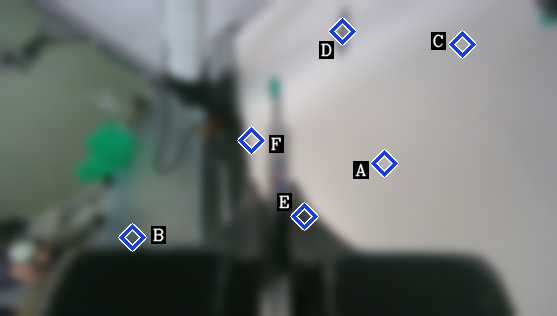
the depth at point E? Approx. 9.9 centimeters.
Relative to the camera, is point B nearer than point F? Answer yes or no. No.
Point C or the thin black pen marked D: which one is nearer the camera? Point C.
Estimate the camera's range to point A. Approx. 36.0 centimeters.
